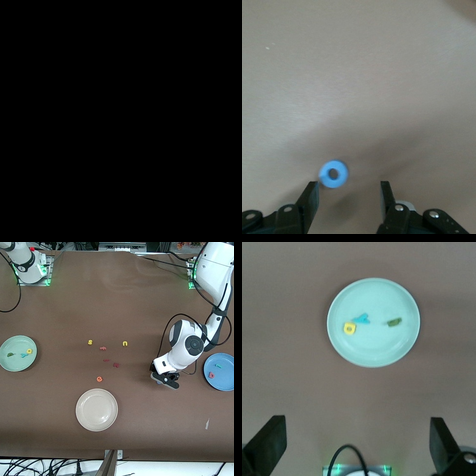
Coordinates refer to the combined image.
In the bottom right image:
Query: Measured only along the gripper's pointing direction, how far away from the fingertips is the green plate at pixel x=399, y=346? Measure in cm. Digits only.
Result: 39.6
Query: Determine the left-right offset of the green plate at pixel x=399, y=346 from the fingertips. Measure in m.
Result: right: 0.068
